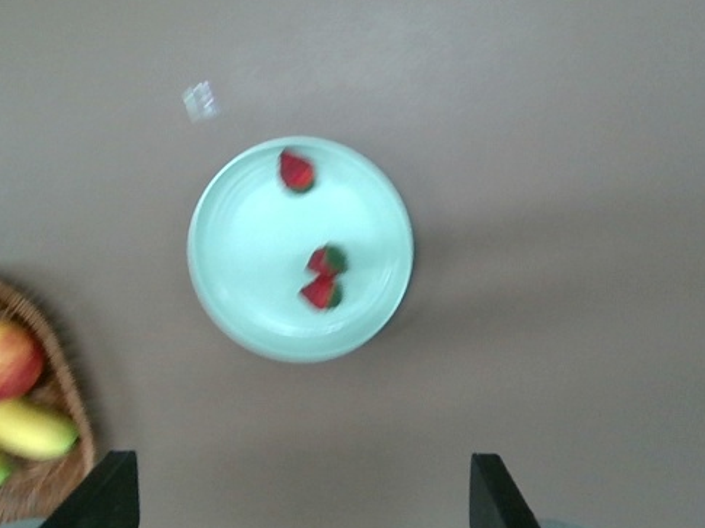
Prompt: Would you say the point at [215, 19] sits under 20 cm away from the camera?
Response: No.

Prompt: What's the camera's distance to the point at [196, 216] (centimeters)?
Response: Approx. 48.8 cm.

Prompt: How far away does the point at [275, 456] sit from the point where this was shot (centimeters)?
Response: Approx. 56.5 cm.

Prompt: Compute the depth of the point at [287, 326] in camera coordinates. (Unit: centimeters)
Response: Approx. 52.6 cm.

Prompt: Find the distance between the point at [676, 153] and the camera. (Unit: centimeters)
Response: Approx. 48.2 cm.

